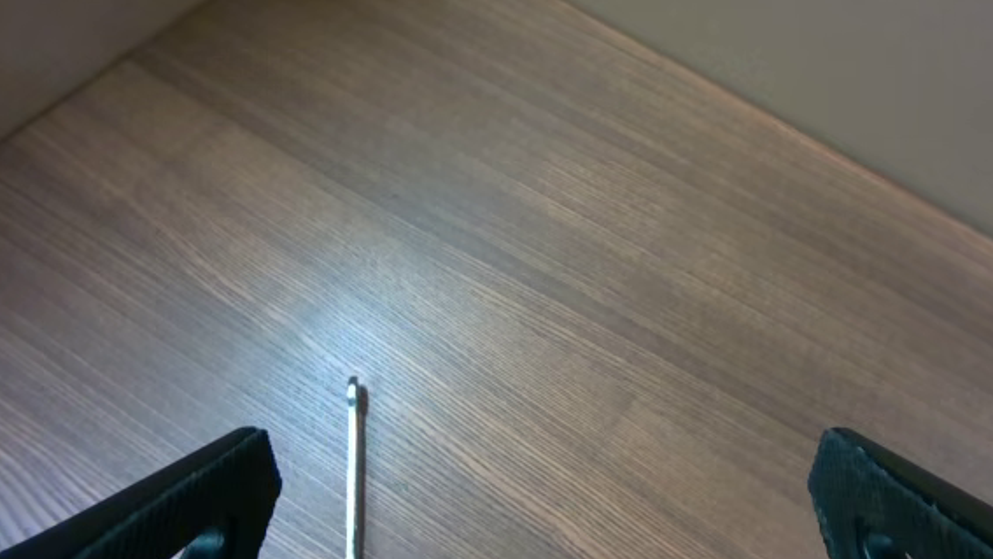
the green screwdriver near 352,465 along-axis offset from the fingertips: 17.4 cm
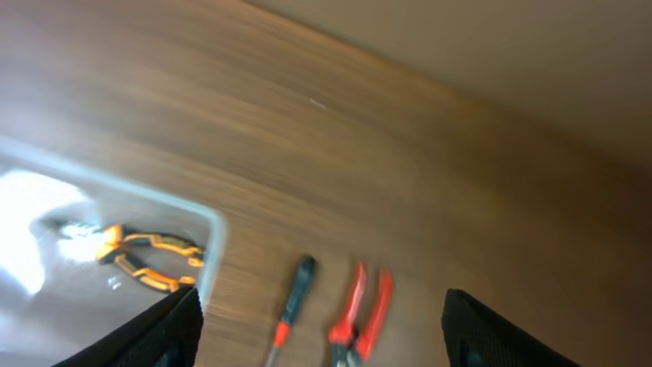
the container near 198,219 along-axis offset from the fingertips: 24.6 cm
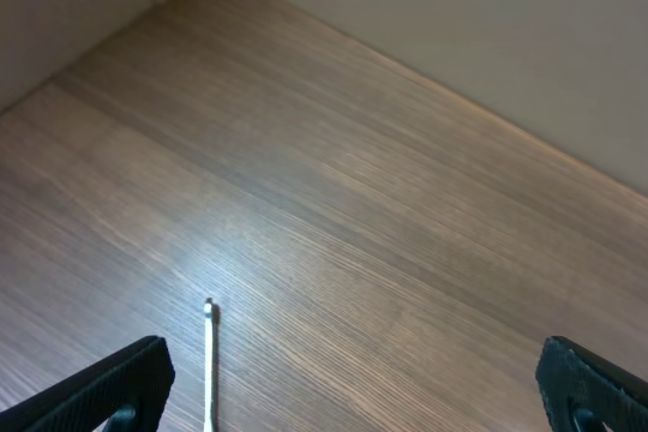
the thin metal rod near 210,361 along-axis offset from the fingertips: 17.2 cm
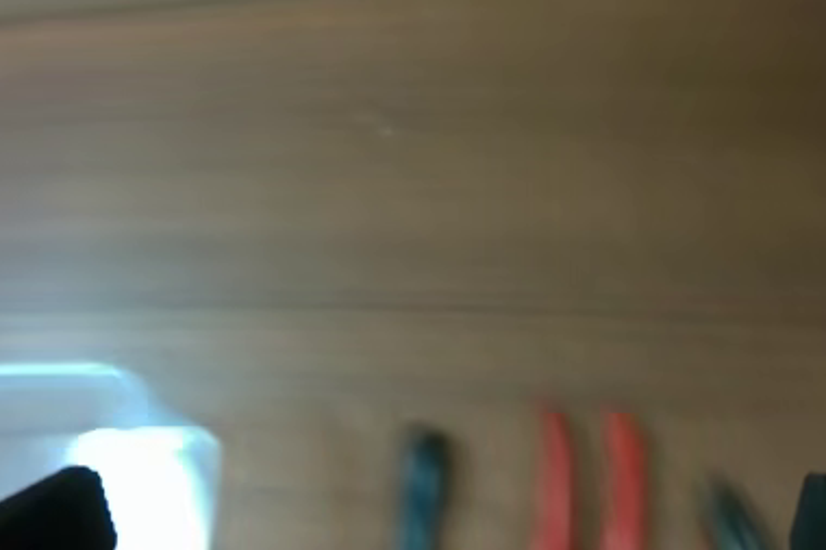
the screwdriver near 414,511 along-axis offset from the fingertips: 19.0 cm
